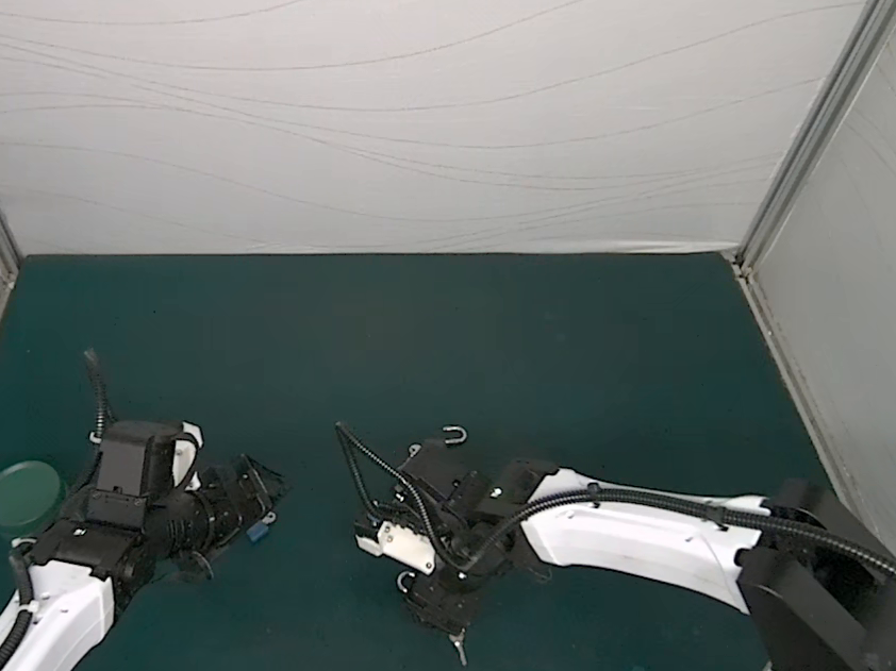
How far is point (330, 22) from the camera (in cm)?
94.2
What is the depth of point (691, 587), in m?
0.539
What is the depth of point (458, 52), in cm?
99.3
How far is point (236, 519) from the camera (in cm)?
73.3
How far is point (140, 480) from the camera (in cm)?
65.8
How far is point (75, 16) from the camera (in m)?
0.960
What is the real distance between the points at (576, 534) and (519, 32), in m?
0.655
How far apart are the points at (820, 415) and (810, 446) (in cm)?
11.3
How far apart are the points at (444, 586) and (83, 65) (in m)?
0.799
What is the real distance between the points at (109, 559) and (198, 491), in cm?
17.9
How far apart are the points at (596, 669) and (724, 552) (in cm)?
41.3
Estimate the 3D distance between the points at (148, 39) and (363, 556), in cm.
68.1
